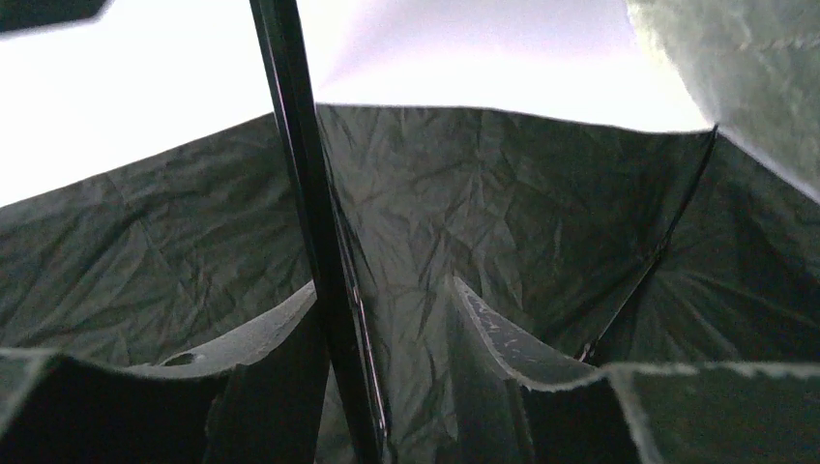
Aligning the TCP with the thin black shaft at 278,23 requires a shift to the left.
